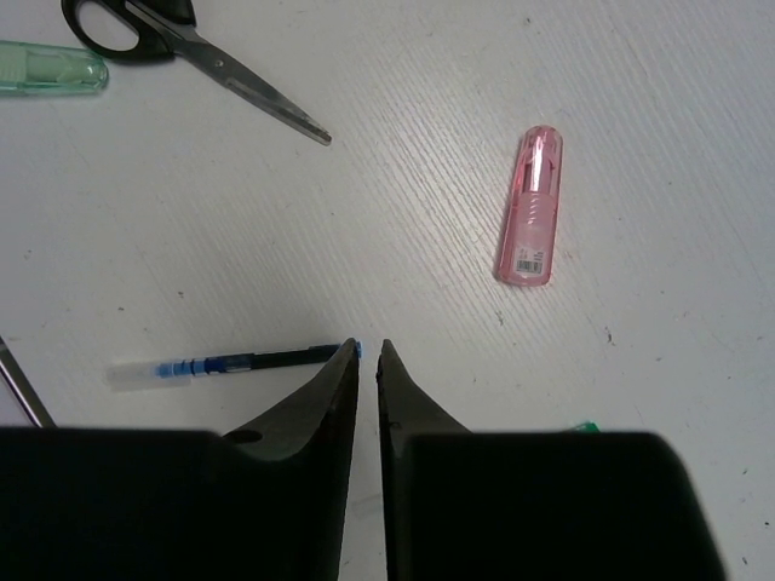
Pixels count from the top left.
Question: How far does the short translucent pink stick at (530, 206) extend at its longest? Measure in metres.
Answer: I'd put the short translucent pink stick at (530, 206) at 0.085 metres.

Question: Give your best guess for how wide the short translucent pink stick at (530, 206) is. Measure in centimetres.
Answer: Roughly 2.6 centimetres.

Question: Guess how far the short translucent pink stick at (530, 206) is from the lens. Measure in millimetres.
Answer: Maybe 248 millimetres.

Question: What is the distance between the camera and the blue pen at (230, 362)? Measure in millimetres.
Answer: I'd estimate 258 millimetres.

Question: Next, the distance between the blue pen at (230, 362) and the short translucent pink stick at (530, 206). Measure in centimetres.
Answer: They're about 18.1 centimetres apart.

